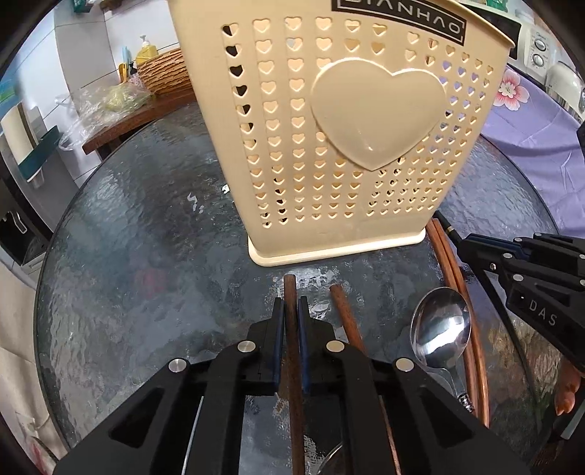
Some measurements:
Input: Estimate how far from the lens the spot at pixel (446, 178) is. I need it in mm. No need to be exact.
Output: About 102 mm.
Input: How far does the camera sit from the spot at pixel (310, 191) (mm)? No need to be exact.
Output: 101 mm or so.
Input: Given 40 mm, is the spot at pixel (395, 112) nearer the camera than that? Reply YES or NO.
Output: NO
Input: Does the spot at pixel (293, 334) lie farther from the camera than the spot at pixel (328, 147)? Reply YES or NO.
Output: YES
Input: please estimate depth for the spot at pixel (366, 153)
I need it in mm. No need to be exact.
Output: Around 84 mm.
Input: Work out how far the spot at pixel (166, 139) is from the camera's viewpoint. I need it in mm. No need to be exact.
Output: It's roughly 290 mm from the lens.
Input: Please determine how far apart the spot at pixel (293, 334) and the spot at pixel (328, 147) are. I need it in mm. No need to be exact.
Output: It comes to 94 mm.
